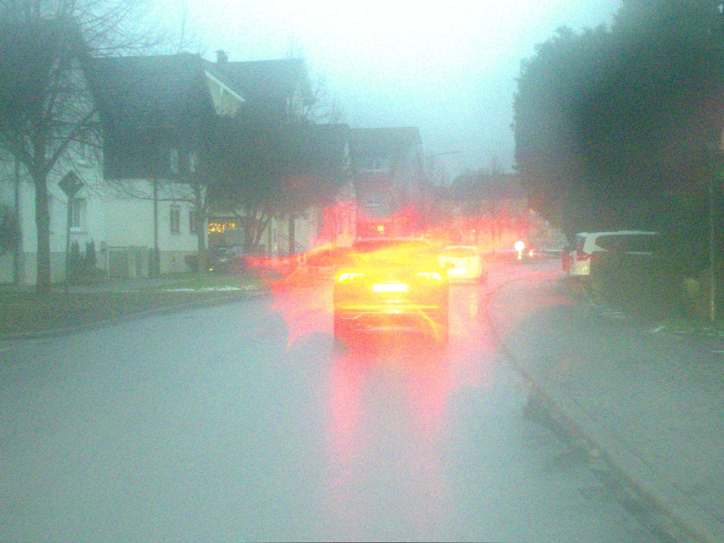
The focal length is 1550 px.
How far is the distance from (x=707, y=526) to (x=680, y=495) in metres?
1.04

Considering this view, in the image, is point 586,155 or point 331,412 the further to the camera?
point 586,155

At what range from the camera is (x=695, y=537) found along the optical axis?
8.37 meters

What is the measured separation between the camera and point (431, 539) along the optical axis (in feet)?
27.0

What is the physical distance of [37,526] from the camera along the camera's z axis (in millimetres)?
8373

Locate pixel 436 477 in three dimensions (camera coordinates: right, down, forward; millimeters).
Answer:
(504, 1374, 10437)

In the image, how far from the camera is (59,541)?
802cm

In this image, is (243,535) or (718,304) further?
(718,304)

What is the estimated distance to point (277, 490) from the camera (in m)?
9.68

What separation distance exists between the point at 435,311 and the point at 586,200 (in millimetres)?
18698

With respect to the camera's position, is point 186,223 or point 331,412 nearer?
point 331,412

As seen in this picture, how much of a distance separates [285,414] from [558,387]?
3492 millimetres

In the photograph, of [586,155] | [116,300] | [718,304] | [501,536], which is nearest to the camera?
[501,536]

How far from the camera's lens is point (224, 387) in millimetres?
16627

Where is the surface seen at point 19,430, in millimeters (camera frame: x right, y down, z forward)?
(-2814, 1295, 12753)

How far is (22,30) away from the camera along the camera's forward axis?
2827 cm

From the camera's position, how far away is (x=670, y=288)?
1002 inches

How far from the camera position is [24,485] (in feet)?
32.0

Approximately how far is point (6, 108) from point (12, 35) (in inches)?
68.3

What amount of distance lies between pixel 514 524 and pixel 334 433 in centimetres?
401

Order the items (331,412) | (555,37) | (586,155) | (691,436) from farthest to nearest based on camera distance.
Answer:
(555,37)
(586,155)
(331,412)
(691,436)

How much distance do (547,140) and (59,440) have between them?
30.6m

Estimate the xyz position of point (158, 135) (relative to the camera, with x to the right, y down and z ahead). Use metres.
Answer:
(-5.44, -3.60, 41.38)
